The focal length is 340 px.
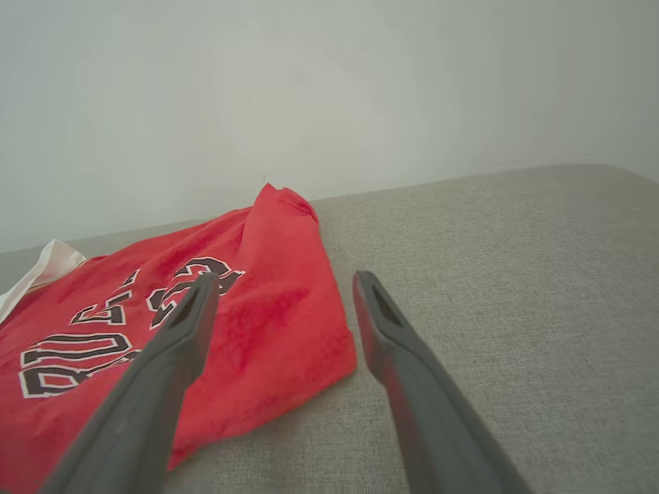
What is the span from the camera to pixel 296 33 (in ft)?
1.645

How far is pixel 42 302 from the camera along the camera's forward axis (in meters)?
0.278

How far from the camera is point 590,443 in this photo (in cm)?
15.0

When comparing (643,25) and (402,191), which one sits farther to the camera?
(643,25)

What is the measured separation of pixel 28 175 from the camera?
584mm

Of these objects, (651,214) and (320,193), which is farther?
(320,193)

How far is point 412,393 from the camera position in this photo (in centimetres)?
6.9

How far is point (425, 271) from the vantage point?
0.265m

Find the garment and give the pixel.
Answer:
(132, 343)

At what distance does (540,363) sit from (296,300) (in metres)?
0.144

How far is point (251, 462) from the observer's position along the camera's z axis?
158 mm

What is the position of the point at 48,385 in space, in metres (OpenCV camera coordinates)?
(-0.156, 0.077, 0.165)

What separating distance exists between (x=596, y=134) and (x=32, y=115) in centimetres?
93.9

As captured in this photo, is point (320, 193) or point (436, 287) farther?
point (320, 193)

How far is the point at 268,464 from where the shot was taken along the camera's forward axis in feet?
0.512

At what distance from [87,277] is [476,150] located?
1.902ft

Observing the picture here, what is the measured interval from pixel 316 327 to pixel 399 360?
0.127m

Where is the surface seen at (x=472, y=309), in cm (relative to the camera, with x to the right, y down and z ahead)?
(9.4, 4.1, 22.5)
